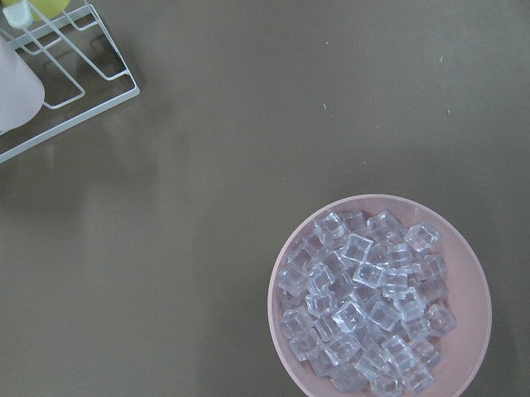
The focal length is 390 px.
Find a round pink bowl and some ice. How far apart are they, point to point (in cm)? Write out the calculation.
Round pink bowl: at (462, 347), depth ≈ 35.5 cm
Ice: at (442, 322), depth ≈ 37.5 cm
Offset in the image plane ≈ 2.0 cm
Depth offset = 37.5 - 35.5 = 2.0 cm
Total distance = sqrt(offset in the image plane^2 + depth offset^2) = sqrt(2.0^2 + 2.0^2) = 2.8 cm
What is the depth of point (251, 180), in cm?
45.1
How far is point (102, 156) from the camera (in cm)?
45.0
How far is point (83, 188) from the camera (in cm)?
44.3
